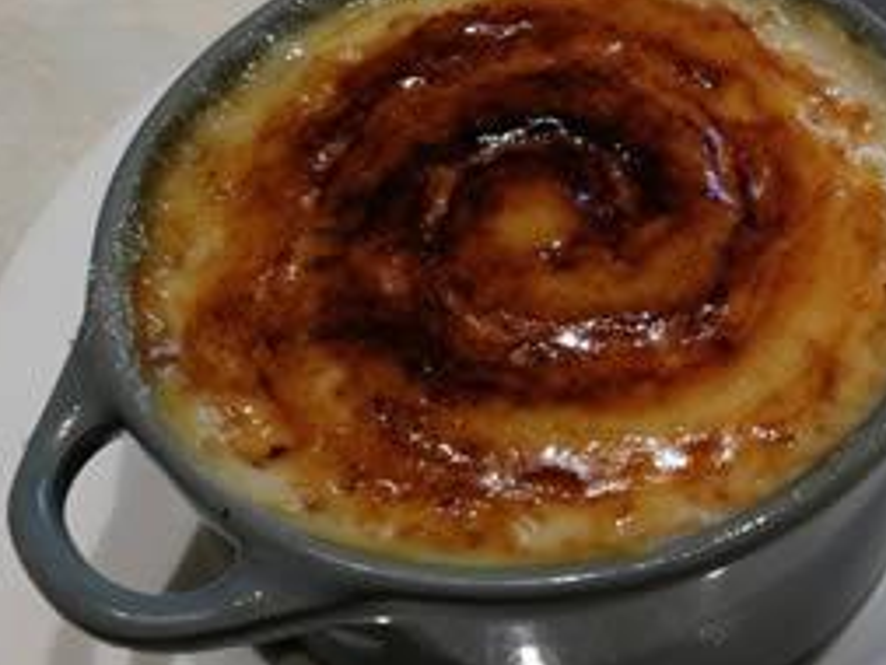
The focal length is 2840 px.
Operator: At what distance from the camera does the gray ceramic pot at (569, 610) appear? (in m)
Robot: Its depth is about 0.315 metres.
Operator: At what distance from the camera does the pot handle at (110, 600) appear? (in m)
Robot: Its depth is about 0.310 metres.
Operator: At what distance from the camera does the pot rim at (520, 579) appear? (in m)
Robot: Its depth is about 0.311 metres.
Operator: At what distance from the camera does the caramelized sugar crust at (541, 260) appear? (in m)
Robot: Its depth is about 0.351 metres.
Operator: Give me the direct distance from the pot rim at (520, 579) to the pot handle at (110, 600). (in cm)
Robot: Estimated: 4.5 centimetres.
